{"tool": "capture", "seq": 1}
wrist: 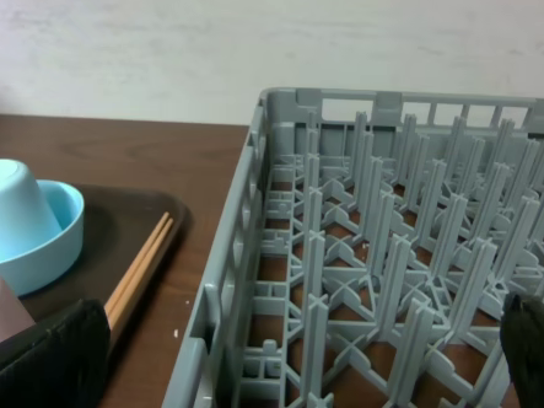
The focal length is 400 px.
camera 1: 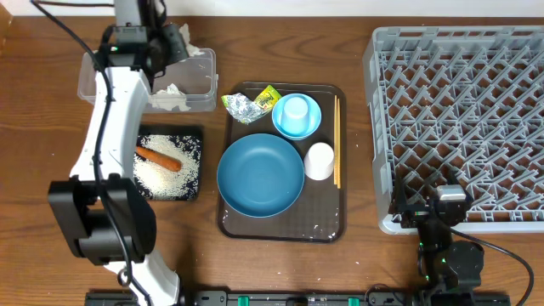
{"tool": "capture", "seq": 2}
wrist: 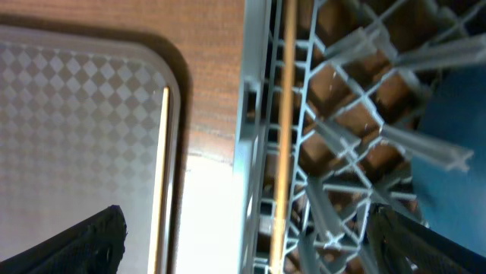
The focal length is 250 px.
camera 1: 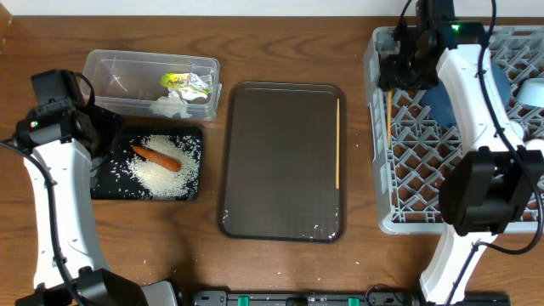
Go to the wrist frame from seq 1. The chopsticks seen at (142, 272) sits 26.1 centimeters from the gripper's fingertips.
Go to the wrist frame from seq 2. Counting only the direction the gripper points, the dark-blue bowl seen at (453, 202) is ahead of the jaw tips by 4.3 centimeters.
